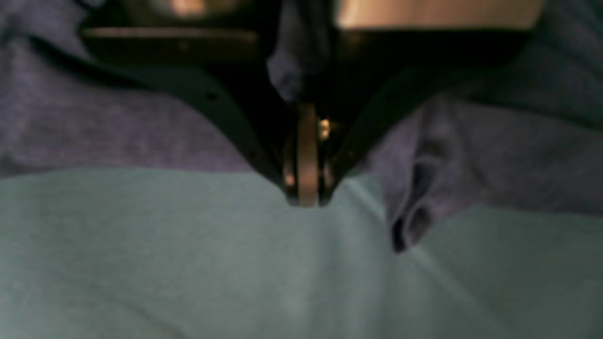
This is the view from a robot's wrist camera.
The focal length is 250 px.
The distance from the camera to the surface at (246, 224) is 0.140 m.
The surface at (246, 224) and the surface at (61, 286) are 0.089 m apart.
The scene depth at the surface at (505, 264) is 0.191 m.
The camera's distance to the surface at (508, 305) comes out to 0.194 m.
